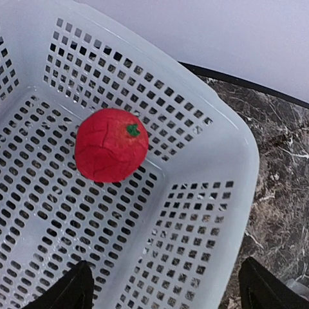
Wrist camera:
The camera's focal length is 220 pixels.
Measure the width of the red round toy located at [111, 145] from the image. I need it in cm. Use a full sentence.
A gripper closing on the red round toy located at [111, 145] needs an opening of about 6 cm.
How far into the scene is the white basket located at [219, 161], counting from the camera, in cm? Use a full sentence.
Looking through the camera, the white basket located at [219, 161] is about 19 cm away.
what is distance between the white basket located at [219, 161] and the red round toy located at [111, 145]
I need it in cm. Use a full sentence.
The estimated distance from the red round toy located at [111, 145] to the white basket located at [219, 161] is 10 cm.
